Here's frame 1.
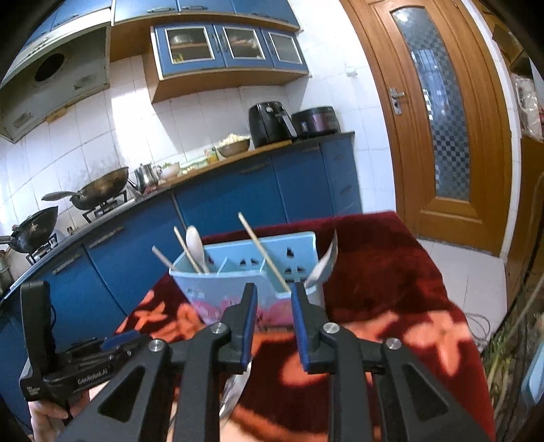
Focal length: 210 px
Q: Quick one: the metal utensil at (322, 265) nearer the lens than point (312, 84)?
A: yep
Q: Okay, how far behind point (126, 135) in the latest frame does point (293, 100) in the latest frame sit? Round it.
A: about 61 centimeters
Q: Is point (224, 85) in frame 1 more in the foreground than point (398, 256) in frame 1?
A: nope
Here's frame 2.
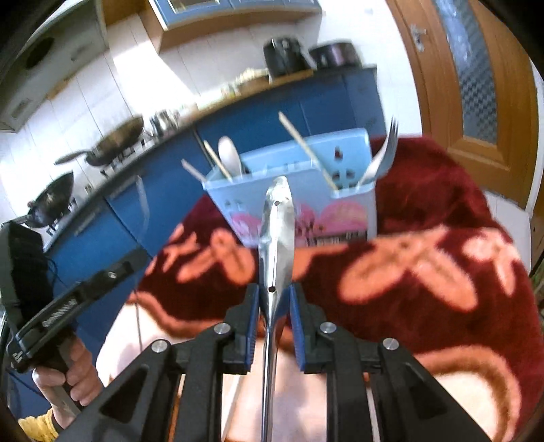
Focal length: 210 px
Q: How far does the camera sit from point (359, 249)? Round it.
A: about 21 centimeters
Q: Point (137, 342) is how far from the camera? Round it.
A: about 22 centimeters
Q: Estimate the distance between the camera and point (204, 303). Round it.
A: about 24 centimeters
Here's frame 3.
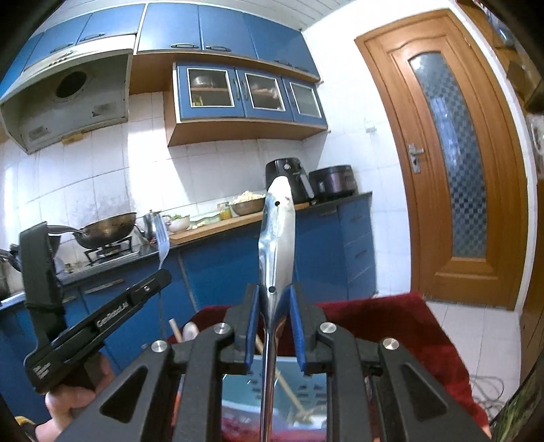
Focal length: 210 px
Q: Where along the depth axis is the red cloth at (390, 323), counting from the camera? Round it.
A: about 31 centimeters
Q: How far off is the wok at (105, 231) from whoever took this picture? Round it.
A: about 59 centimeters
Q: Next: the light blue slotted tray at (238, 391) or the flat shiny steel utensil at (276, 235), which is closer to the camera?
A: the flat shiny steel utensil
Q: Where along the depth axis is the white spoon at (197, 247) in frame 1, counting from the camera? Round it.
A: about 28 centimeters
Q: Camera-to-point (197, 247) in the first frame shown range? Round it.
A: about 28 centimeters
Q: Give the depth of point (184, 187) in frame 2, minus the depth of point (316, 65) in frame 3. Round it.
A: -57 centimeters
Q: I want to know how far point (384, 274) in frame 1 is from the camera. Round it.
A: about 28 centimeters
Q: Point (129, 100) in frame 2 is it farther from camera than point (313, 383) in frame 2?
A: yep
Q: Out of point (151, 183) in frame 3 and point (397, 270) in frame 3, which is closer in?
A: point (151, 183) in frame 3
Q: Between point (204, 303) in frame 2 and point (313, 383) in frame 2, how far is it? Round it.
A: about 16 centimeters
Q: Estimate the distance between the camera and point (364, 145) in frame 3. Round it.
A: about 123 centimeters
